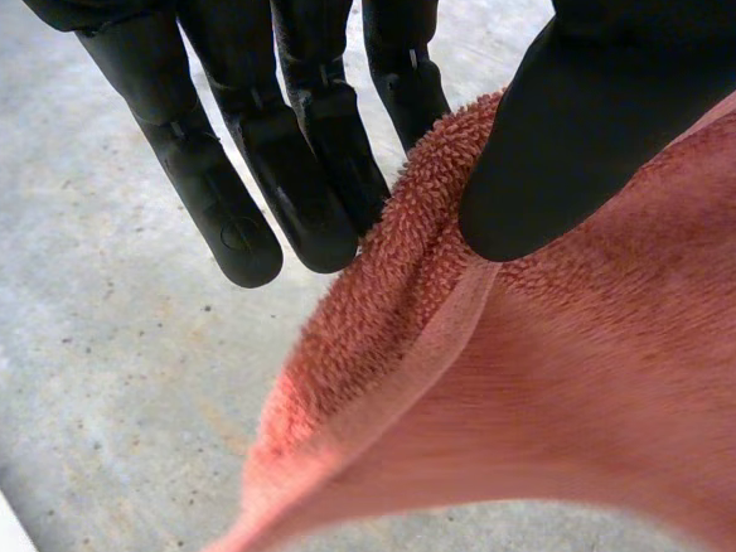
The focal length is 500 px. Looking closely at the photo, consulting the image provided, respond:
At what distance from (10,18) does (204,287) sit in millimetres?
669

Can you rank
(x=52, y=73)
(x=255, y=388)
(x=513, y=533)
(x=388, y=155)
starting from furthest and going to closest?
(x=52, y=73), (x=388, y=155), (x=255, y=388), (x=513, y=533)

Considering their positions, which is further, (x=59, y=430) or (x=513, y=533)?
(x=59, y=430)

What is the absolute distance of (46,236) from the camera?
0.677m

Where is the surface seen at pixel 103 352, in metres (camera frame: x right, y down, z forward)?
(-0.317, 0.092, 0.600)

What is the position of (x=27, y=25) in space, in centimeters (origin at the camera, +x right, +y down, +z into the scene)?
(-58.3, -42.8, 86.0)

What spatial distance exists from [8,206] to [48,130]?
0.435 ft

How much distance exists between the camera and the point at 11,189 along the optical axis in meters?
0.718

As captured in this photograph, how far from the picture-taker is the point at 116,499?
1.750 feet

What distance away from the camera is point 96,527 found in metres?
0.524

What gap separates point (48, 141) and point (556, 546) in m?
0.848

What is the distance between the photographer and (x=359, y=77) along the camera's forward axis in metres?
0.735

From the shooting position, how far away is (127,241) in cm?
65.8

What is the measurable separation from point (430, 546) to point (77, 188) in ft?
2.125

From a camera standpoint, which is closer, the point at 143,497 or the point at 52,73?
the point at 143,497

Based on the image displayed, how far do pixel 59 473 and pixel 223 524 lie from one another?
198mm

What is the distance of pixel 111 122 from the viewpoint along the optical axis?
74.5 centimetres

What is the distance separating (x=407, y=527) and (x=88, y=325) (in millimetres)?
446

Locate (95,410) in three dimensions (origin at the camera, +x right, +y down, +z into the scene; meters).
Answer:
(-0.313, 0.154, 0.574)

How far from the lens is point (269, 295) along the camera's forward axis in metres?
0.604

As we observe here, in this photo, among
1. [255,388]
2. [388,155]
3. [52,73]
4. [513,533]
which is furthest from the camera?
[52,73]

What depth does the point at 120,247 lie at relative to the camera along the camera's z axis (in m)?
0.654

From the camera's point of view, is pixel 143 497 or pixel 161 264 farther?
pixel 161 264
